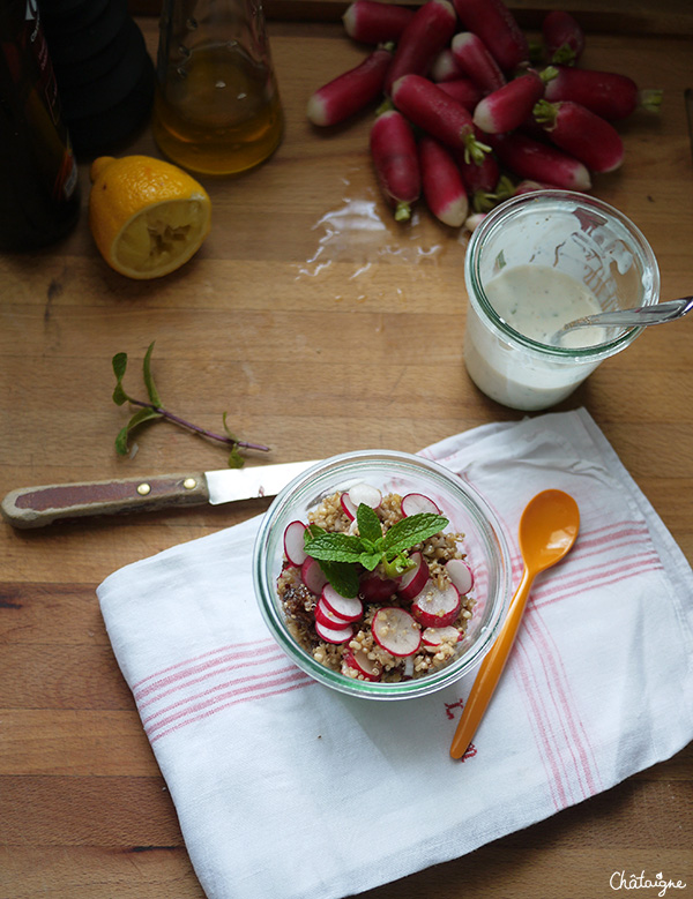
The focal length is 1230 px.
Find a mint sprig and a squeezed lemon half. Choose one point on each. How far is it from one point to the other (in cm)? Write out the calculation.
Mint sprig: pixel (164, 413), depth: about 63.2 cm
Squeezed lemon half: pixel (146, 215), depth: about 62.2 cm
Gap in the image plane: about 10.0 cm
Depth gap = 63.2 - 62.2 = 1.0 cm
Straight-line distance = sqrt(gap in the image plane^2 + depth gap^2) = sqrt(10.0^2 + 1.0^2) = 10.0 cm
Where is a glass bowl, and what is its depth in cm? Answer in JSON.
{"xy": [399, 482], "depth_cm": 60.9}
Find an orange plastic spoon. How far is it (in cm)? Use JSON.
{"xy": [536, 555], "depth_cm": 60.9}
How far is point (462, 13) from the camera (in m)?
0.66
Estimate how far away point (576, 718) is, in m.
0.59
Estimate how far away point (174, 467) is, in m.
0.63
